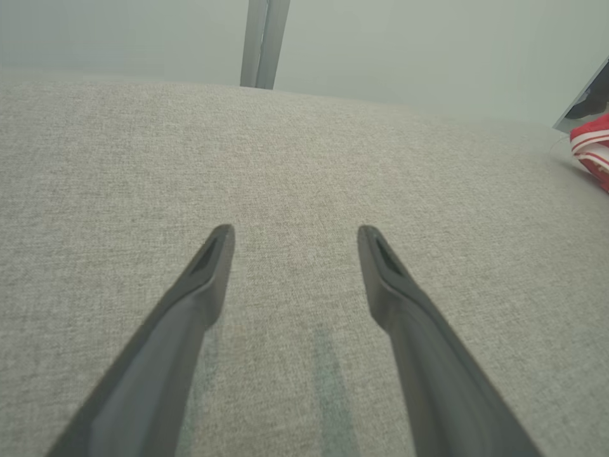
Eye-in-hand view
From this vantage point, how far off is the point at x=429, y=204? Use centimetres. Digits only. 22.3
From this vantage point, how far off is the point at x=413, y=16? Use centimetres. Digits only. 61.5
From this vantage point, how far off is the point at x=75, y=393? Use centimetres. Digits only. 9.8
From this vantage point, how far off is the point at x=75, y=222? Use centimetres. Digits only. 14.0
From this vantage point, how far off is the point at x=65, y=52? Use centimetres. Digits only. 45.5
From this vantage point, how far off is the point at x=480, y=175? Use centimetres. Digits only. 27.7
